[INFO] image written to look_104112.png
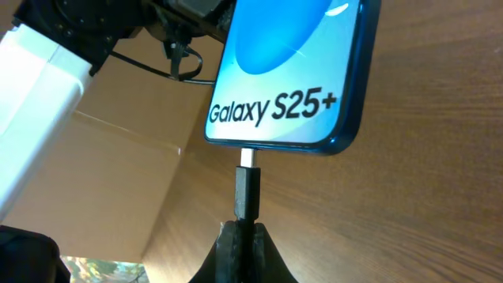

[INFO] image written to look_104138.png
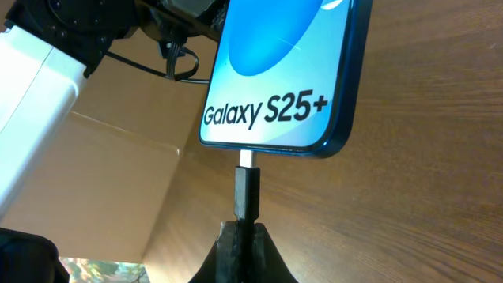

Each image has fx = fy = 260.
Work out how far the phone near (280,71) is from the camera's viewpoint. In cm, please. That's 8.3 centimeters.
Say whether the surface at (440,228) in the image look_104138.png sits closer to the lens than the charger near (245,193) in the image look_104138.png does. no
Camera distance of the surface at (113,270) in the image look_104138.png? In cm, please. Looks like 229.1 centimeters.
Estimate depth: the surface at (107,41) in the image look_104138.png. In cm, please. Roughly 20.2 centimeters from the viewpoint.
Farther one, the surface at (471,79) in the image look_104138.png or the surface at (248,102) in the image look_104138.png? The surface at (471,79) in the image look_104138.png is further.
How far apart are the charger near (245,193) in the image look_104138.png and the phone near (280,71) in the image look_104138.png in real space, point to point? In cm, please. Estimated: 4.5 centimeters.
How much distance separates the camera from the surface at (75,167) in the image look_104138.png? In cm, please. Around 72.2 centimeters.
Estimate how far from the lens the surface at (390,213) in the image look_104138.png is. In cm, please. It's roughly 30.0 centimeters from the lens.
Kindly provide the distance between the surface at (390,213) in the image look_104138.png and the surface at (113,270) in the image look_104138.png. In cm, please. Approximately 266.6 centimeters.
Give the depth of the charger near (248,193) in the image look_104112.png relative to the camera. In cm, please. 9.5 centimeters.
